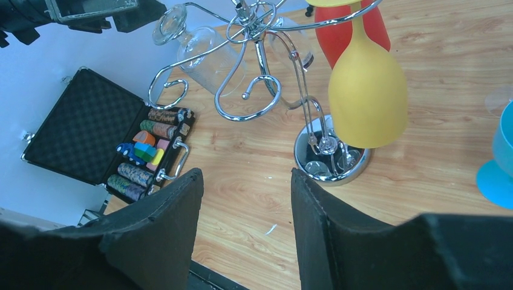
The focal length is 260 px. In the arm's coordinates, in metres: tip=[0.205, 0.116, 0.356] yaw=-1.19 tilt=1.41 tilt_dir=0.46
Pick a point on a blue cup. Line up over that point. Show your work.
Blue cup: at (494, 179)
Spot straight below the gripper: (353, 246)
Gap right in the image ≈ 0.206 m
Gap up in the image ≈ 0.073 m
Image right, in the arm's axes = (cos(yaw), sin(yaw)) = (cos(-1.19), sin(-1.19)) = (0.372, -0.928)
Image up, in the arm's axes = (-sin(yaw), cos(yaw)) = (0.928, 0.372)
Move = gap right × image right + gap up × image up = 0.206 × (0.372, -0.928) + 0.073 × (0.928, 0.372) = (0.144, -0.164) m
Goal = tip + move = (0.205, 0.116) + (0.144, -0.164) = (0.349, -0.048) m
Length of the move = √(0.144² + (-0.164)²) = 0.218 m
Lined up already (within 0.02 m)? 0.218 ≥ 0.02, so no
